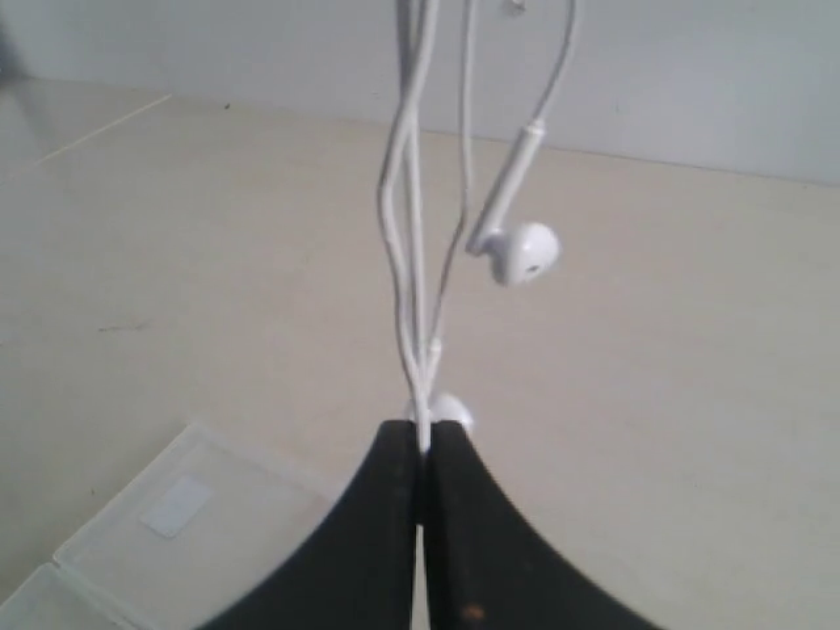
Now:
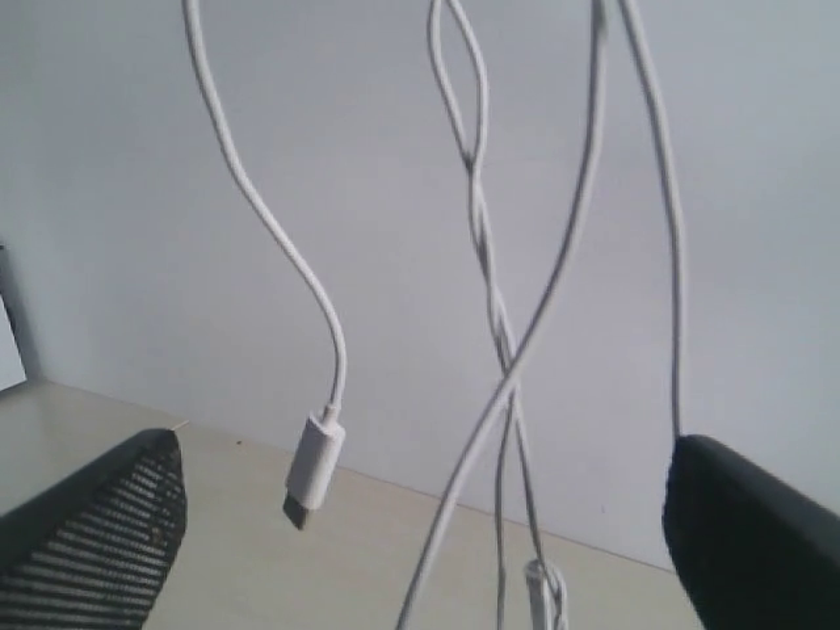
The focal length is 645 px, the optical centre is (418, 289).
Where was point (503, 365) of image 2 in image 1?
out of view
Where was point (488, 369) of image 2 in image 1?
out of view
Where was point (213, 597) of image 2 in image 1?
[209, 222]
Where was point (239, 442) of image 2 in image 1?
[230, 110]
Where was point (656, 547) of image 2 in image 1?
[676, 157]
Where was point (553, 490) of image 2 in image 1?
[566, 109]
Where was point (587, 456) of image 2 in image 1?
[607, 56]
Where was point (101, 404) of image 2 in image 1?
[86, 93]
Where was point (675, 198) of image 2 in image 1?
out of view
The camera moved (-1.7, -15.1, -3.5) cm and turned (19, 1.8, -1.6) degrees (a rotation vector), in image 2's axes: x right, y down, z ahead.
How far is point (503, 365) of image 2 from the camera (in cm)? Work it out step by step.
In image 1: out of view, so can't triangulate
Depth ≈ 58.8 cm
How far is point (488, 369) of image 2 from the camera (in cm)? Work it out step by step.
In image 1: out of view, so can't triangulate
Depth ≈ 60.7 cm
